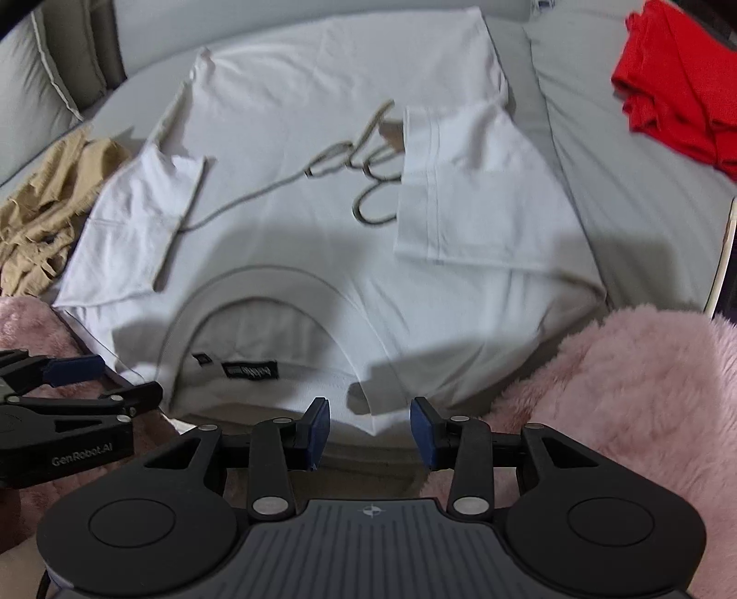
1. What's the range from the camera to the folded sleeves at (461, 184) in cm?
20.0 cm
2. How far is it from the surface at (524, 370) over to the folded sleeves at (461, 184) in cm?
11.9 cm
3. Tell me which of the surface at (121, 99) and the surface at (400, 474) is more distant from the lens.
the surface at (121, 99)
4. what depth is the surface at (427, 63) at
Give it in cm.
29.5 cm
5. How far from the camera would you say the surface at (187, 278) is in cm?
19.9 cm
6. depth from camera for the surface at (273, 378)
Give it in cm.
18.2 cm
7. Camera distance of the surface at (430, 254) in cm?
18.5 cm
